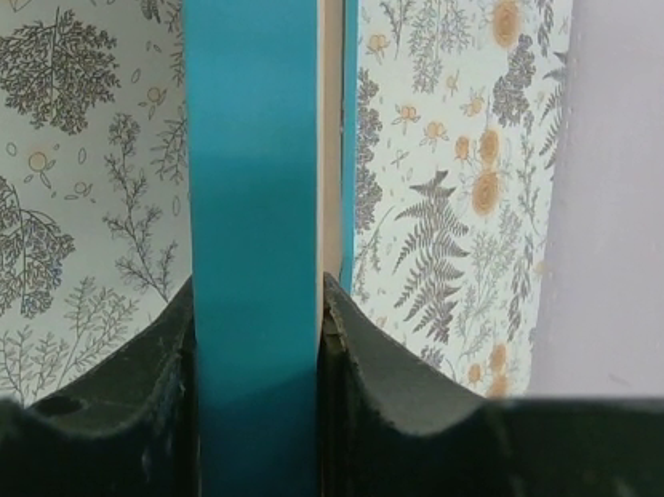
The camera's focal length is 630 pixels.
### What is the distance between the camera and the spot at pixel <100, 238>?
About 0.324 metres.

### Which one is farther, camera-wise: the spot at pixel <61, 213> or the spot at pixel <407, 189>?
The spot at pixel <407, 189>.

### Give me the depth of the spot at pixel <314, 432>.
About 0.104 metres.

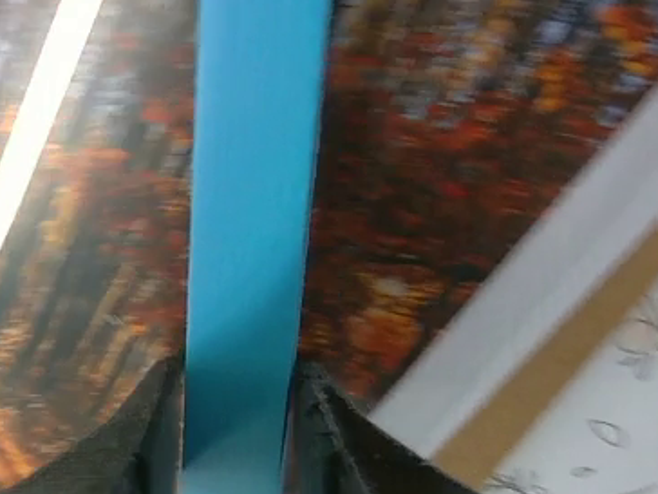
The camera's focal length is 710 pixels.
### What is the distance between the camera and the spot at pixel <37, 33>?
About 0.134 metres.

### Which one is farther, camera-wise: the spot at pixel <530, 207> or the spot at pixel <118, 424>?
The spot at pixel <530, 207>.

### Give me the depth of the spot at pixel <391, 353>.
About 0.151 metres.

